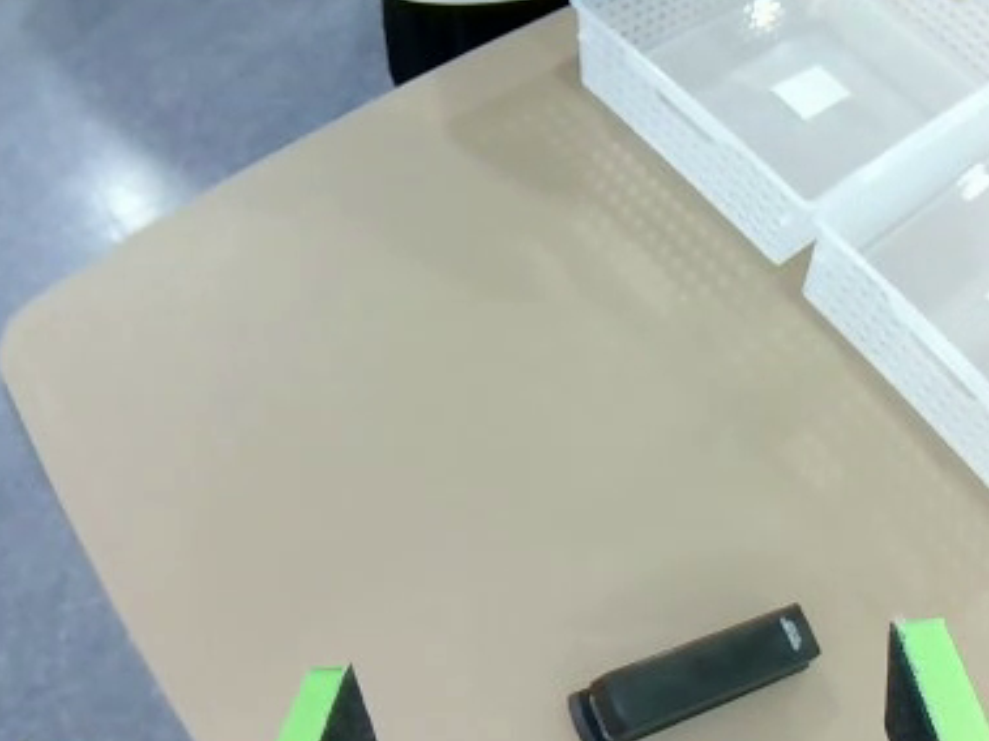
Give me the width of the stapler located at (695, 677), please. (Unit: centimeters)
3.2 cm

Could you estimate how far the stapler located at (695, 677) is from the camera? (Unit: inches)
16.3 in

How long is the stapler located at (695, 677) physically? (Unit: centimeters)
12.0 cm

